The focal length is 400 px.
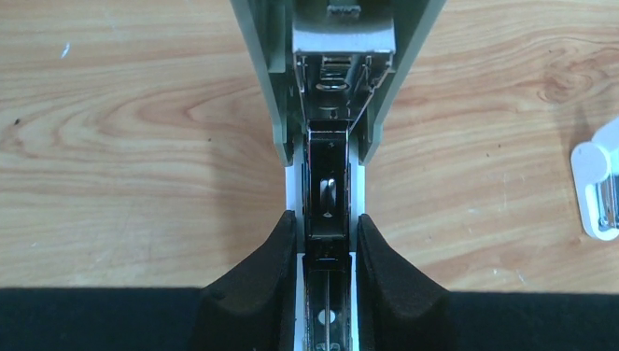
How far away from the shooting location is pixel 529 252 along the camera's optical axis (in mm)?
242

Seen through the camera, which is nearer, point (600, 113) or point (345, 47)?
point (345, 47)

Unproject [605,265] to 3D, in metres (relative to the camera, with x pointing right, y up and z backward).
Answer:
(0.197, -0.060, -0.256)

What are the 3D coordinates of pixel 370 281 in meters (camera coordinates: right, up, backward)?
(0.015, -0.026, -0.097)

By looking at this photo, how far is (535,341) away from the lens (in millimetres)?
31

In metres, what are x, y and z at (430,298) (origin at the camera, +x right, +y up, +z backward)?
(0.023, -0.023, -0.076)

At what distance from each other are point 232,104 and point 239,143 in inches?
0.77

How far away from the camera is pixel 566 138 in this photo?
9.78 inches

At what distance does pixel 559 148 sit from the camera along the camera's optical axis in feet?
0.812

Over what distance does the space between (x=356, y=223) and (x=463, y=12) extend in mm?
166

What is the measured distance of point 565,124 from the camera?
24.8 cm

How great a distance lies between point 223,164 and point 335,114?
0.338 feet

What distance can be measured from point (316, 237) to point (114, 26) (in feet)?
0.458

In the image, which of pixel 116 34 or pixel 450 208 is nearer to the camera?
pixel 116 34

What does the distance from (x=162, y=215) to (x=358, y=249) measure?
105mm

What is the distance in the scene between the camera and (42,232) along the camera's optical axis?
18.1 cm

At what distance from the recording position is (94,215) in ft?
0.610

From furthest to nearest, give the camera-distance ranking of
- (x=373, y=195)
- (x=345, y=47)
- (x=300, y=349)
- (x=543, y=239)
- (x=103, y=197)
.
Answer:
(x=543, y=239)
(x=373, y=195)
(x=103, y=197)
(x=300, y=349)
(x=345, y=47)

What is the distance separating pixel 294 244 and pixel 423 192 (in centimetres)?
12.8

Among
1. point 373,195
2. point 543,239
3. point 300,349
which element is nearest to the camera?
point 300,349

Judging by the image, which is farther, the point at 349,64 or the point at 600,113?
the point at 600,113

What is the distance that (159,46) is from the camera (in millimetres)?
192

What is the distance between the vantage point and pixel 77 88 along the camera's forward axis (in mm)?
184
